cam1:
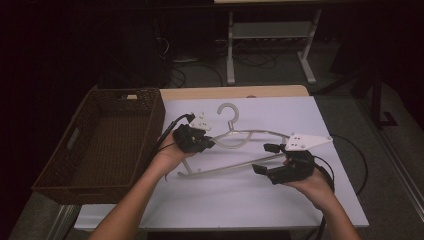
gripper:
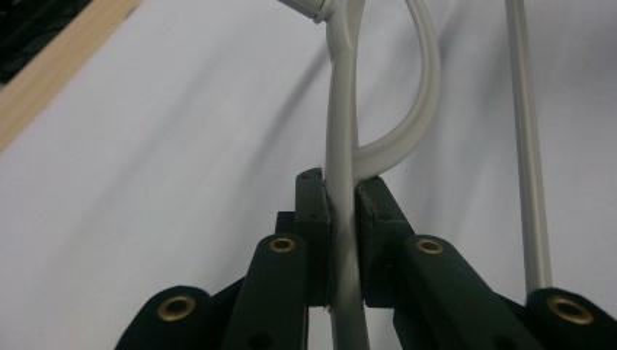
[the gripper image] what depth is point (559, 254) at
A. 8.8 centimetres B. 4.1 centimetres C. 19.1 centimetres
C
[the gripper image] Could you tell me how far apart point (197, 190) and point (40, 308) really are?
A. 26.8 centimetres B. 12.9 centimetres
B
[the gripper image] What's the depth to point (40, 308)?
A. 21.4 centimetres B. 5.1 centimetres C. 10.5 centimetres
A
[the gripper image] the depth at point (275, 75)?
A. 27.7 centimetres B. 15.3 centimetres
A
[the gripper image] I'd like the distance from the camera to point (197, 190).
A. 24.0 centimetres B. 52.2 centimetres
A
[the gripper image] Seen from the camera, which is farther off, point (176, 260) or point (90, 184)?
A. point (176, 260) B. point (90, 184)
B
